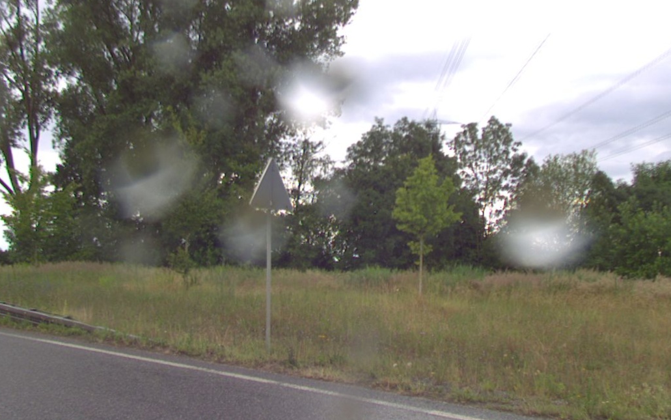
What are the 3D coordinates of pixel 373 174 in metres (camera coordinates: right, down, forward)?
(2.41, -2.19, 42.05)

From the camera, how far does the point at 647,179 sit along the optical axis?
41.8 meters

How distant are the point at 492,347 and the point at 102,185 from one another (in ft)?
153

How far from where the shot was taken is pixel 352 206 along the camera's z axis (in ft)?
130

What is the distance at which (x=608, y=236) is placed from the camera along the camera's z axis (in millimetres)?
32844

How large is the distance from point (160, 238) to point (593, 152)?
30462 mm

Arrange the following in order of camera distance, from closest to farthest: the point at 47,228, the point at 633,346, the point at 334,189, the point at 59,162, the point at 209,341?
the point at 209,341, the point at 633,346, the point at 47,228, the point at 334,189, the point at 59,162

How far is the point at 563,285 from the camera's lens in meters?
22.2

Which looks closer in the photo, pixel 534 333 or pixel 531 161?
pixel 534 333

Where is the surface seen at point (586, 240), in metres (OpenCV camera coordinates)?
(13.39, 1.63, 35.43)

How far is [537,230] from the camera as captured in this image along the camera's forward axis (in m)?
39.5

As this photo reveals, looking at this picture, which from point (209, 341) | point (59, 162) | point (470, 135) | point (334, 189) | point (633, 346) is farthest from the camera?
point (59, 162)

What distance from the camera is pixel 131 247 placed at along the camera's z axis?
4844 cm

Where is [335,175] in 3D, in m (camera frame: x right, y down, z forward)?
(-0.03, -2.44, 47.95)

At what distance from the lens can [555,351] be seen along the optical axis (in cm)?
1122

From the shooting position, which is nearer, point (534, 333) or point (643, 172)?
point (534, 333)

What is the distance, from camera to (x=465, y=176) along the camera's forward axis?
39.1 meters

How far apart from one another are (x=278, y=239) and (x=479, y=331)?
3084 cm

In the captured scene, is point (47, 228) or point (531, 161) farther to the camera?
point (531, 161)

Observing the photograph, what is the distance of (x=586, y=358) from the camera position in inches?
422

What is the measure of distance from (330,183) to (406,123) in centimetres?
707

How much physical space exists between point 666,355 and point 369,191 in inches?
1262

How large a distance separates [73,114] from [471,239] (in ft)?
135
